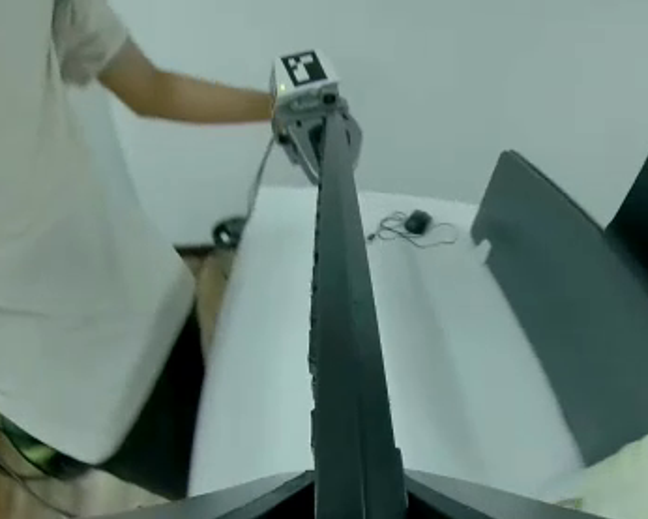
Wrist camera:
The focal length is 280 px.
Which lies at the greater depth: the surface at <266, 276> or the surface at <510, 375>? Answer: The surface at <266, 276>.
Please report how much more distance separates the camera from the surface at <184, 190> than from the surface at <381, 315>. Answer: 966mm.
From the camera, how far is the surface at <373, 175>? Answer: 1243mm.
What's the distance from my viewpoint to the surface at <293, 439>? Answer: 333mm.
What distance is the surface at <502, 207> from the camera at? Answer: 571mm.
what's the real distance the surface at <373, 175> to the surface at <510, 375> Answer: 1018mm.
